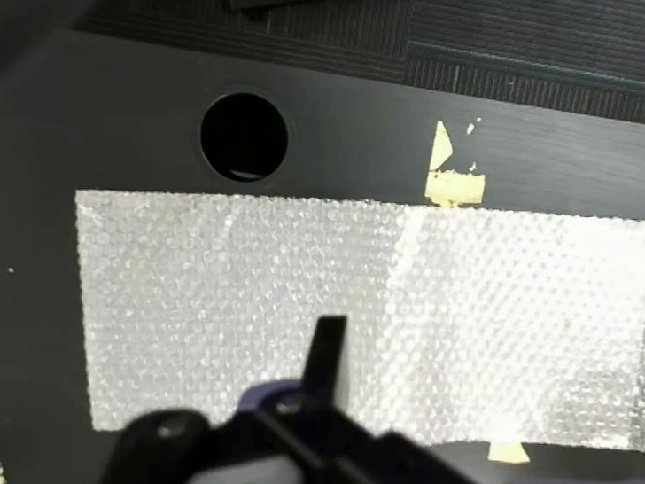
Q: Depth to pixel (243,200), please. [meters]
A: 0.570 m
Q: Camera-to-table near (341,136) range (meters)?
A: 0.557 m
